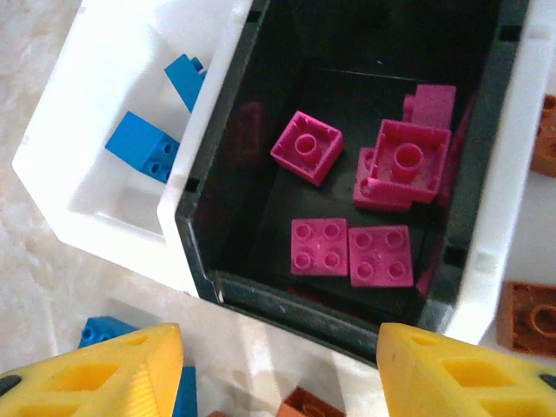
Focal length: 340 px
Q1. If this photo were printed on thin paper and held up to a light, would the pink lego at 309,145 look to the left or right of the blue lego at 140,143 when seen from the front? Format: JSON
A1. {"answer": "right"}

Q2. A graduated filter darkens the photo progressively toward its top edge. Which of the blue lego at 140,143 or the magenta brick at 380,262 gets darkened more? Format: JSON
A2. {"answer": "the blue lego"}

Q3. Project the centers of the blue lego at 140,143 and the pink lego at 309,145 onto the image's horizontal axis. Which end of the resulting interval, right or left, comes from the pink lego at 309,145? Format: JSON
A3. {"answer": "right"}

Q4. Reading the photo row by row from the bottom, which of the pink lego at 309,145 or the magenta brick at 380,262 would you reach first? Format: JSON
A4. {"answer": "the magenta brick"}

